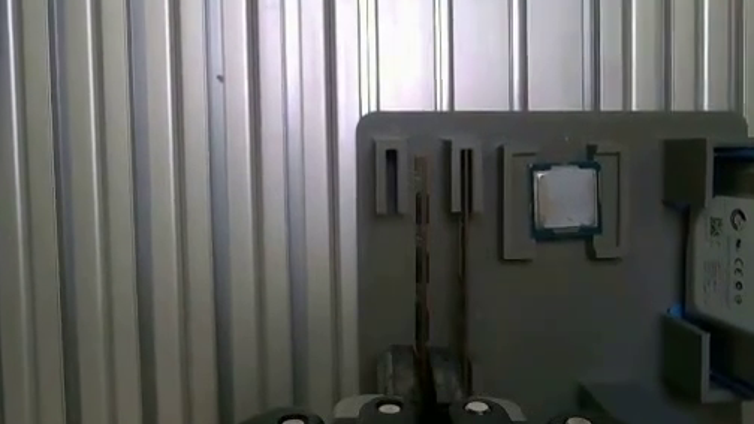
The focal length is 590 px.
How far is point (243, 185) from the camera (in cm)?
30.4
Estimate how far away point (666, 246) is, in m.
0.307
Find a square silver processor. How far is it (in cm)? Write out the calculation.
Location: (564, 189)
Opposite edges: (564, 165), (566, 231)
Size in pixels = sqrt((566 - 564)^2 + (231 - 165)^2) = 66 px
Actual size: about 3.3 cm
Depth = focal length * actual size / size in pixels = 590 * 3.3 / 66 = 29.5 cm
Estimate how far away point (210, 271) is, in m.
0.304
